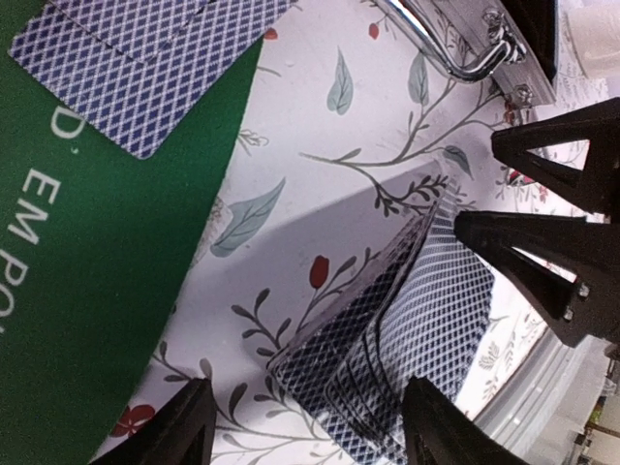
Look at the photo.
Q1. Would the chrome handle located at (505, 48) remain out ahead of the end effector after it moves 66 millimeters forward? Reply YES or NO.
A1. YES

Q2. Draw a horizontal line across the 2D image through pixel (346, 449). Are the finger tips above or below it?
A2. The finger tips appear above pixel (346, 449) in the 2D image.

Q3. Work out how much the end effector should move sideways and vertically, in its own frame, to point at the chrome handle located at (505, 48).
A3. In gripper coordinates, pointing the fingers straight at the chrome handle located at (505, 48) calls for a shift of 9.7 centimeters to the right and 11.3 centimeters up.

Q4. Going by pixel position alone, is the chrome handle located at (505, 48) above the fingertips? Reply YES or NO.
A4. YES.

